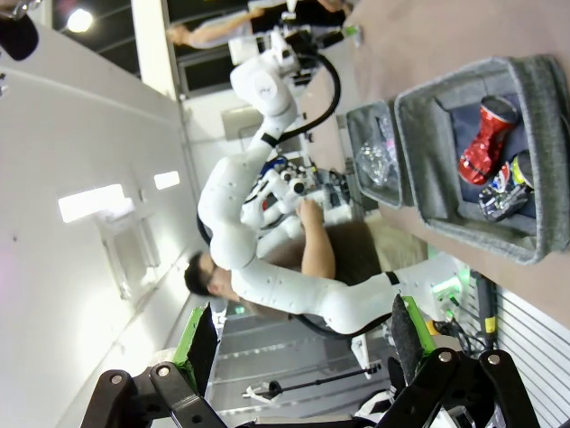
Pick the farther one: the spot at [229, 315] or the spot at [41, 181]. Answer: The spot at [229, 315].
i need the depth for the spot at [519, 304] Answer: 56 centimetres.
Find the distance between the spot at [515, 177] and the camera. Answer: 31 centimetres.
